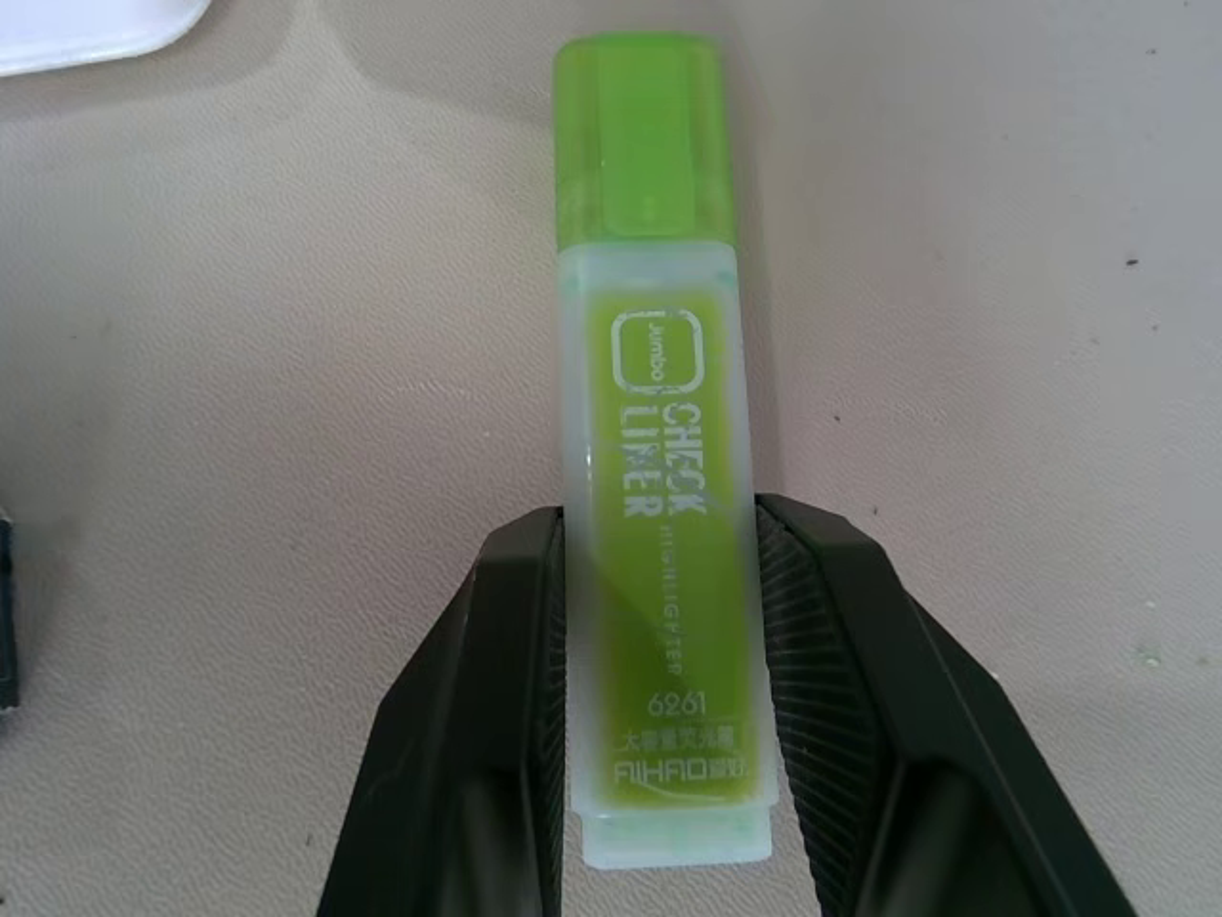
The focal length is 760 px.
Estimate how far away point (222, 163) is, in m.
0.114
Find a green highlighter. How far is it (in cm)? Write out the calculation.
Location: (652, 478)
Edges: (564, 452), (749, 447)
Span in the image = √((749 − 564)² + (452 − 447)²) = 185 px
Physical span ≈ 2.2 cm
Distance = focal length × physical span / span in the image = 760 × 2.2 / 185 = 9.0 cm
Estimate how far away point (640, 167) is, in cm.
9.6
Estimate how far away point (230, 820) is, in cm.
9.5
